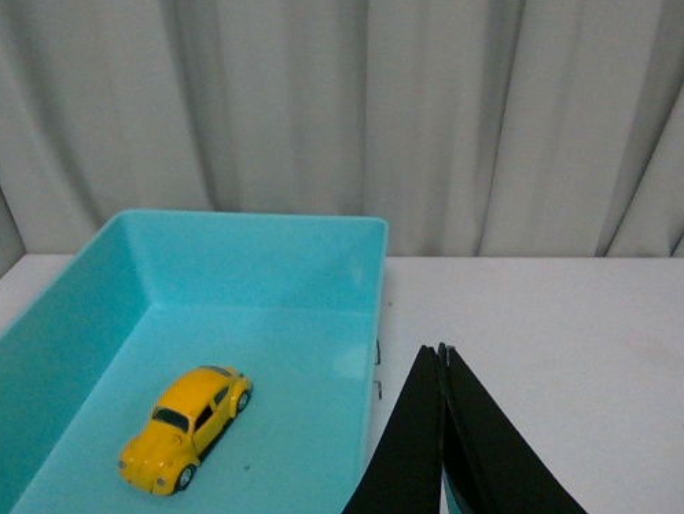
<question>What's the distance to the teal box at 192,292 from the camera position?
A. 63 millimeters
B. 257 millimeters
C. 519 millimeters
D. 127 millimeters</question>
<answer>C</answer>
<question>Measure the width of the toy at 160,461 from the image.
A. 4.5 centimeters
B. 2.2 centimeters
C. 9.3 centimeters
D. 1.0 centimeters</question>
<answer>A</answer>
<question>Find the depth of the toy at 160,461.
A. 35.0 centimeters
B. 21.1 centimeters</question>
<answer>A</answer>
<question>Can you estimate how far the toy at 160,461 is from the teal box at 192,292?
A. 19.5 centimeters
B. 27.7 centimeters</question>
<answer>A</answer>
